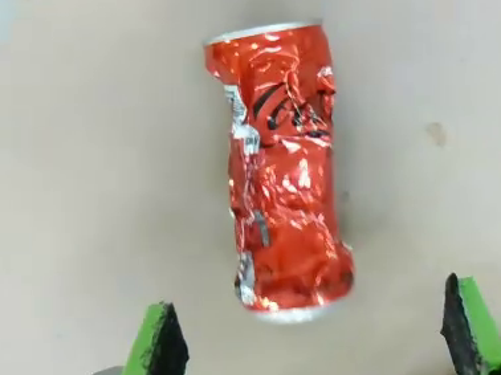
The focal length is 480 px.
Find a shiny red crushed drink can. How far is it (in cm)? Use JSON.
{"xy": [273, 69], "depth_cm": 17.5}
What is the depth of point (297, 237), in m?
0.195
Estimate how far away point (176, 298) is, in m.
0.251
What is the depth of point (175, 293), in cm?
25.0
